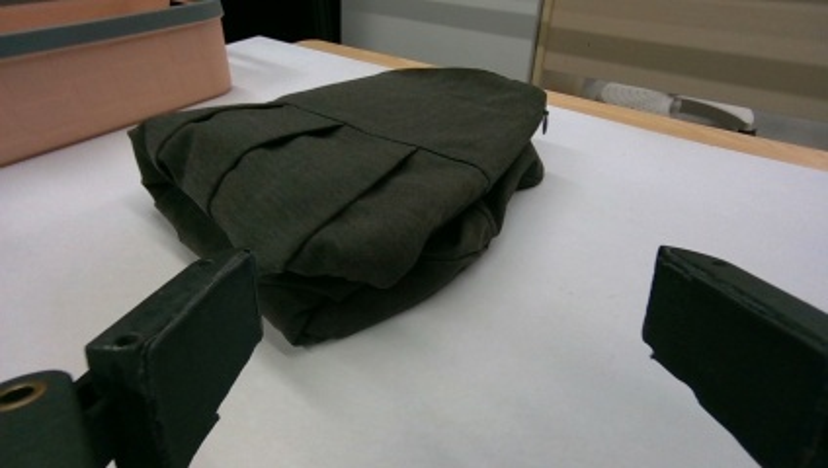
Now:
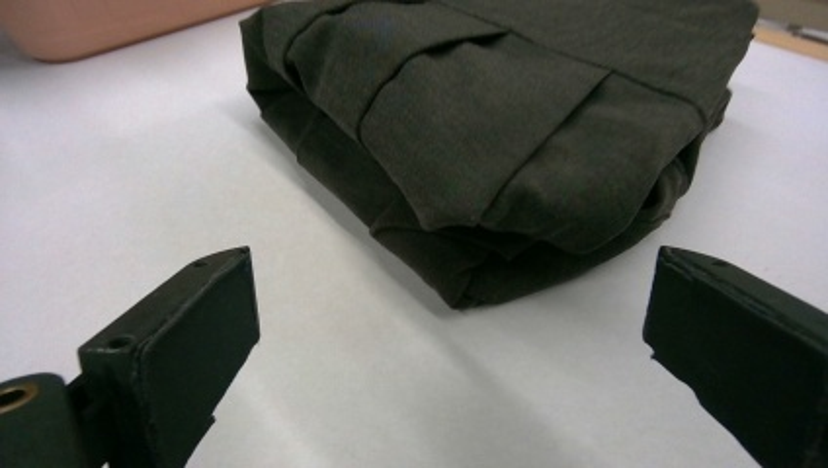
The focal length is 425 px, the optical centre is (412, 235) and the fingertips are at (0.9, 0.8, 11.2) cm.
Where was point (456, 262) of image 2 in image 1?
[292, 306]
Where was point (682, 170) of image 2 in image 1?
[489, 217]
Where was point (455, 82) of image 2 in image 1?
[283, 167]
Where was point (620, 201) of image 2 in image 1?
[403, 244]
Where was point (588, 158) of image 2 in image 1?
[383, 214]
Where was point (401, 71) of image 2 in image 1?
[240, 162]
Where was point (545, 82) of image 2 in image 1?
[360, 160]
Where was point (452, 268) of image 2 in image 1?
[289, 311]
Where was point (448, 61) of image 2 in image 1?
[282, 151]
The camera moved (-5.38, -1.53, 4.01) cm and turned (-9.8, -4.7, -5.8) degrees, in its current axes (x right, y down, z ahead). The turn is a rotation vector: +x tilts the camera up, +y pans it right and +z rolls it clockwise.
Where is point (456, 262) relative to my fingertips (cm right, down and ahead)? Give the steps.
In image 1: (292, 306)
Lens distortion: small
Corrected for the turn = (292, 306) rotated by (9.8, 4.7, 5.8) degrees = (327, 222)
Parallax in x = 327 - 456 = -129 px
Pixels from centre = 327 - 412 = -85 px
Depth = (focal length × move right - pixels from centre × move ahead) / parallax = (425 × (-5.38) - (-85) × 4.01) / (-129) = (-2286.5 - (-340.85)) / (-129) = -1945.65 / (-129) = 15.1 cm
Right of the camera = (x - centre x) × depth / focal length = (456 - 412) × 15.1 / 425 = 1.6 cm
Down from the camera = (y - centre y) × depth / focal length = (262 - 235) × 15.1 / 425 = 1.0 cm
Offset = (right, down, depth) - fingertips = (1.6, 1.0, 15.1) - (0.9, 0.8, 11.2) = (0.7, 0.2, 3.9) cm
Would the fingertips close on that exact spot? no
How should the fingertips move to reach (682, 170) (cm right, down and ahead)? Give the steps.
In image 1: (489, 217)
Lens distortion: small
Corrected for the turn = (489, 217) rotated by (9.8, 4.7, 5.8) degrees = (533, 152)
Parallax in x = 533 - 682 = -149 px
Pixels from centre = 533 - 412 = 121 px
Depth = (focal length × move right - pixels from centre × move ahead) / parallax = (425 × (-5.38) - 121 × 4.01) / (-149) = (-2286.5 - 485.21) / (-149) = -2771.71 / (-149) = 18.6 cm
Right of the camera = (x - centre x) × depth / focal length = (682 - 412) × 18.6 / 425 = 11.8 cm
Down from the camera = (y - centre y) × depth / focal length = (170 - 235) × 18.6 / 425 = -2.8 cm
Offset = (right, down, depth) - fingertips = (11.8, -2.8, 18.6) - (0.9, 0.8, 11.2) = (10.9, -3.6, 7.4) cm
Would the fingertips close on that exact spot? no
